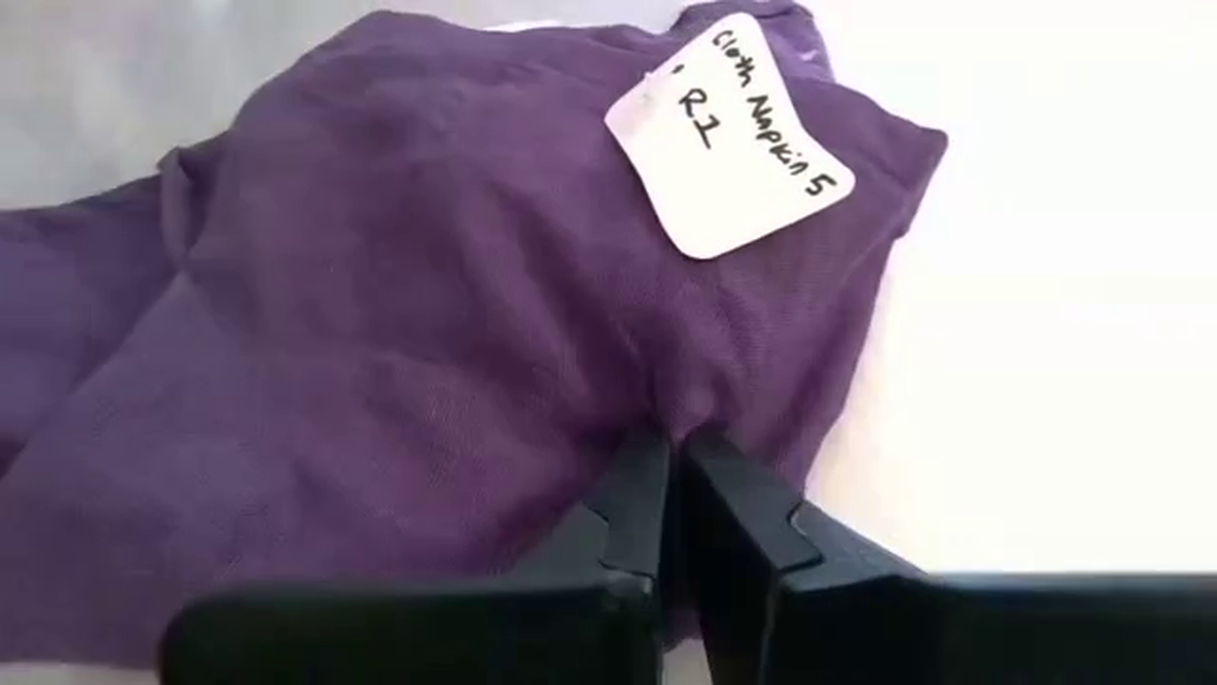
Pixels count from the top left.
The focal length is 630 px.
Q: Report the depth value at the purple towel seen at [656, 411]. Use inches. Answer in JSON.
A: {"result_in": 4.2}
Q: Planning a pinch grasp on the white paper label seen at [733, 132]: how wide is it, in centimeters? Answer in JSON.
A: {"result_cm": 3.5}
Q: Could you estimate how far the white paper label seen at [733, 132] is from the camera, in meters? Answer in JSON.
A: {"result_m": 0.123}
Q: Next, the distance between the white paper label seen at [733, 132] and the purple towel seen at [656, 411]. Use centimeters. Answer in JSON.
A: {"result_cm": 5.8}
